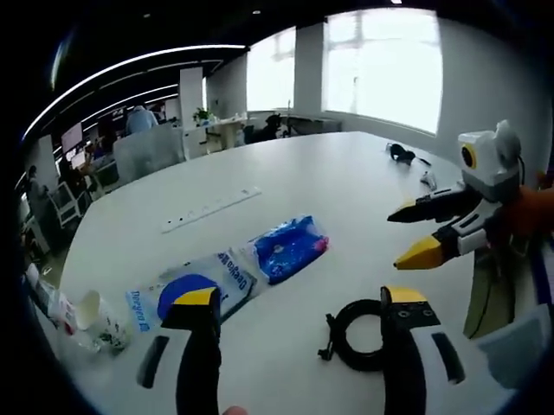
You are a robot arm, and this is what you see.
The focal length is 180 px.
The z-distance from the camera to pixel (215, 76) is 171.3 inches.
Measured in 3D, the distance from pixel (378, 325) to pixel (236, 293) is 8.1 inches.
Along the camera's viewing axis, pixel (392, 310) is 3.0 inches out.
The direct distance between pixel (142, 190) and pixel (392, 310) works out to 32.8 inches.
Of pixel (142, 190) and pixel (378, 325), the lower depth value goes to pixel (378, 325).
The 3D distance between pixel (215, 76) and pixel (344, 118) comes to 196.5 inches.
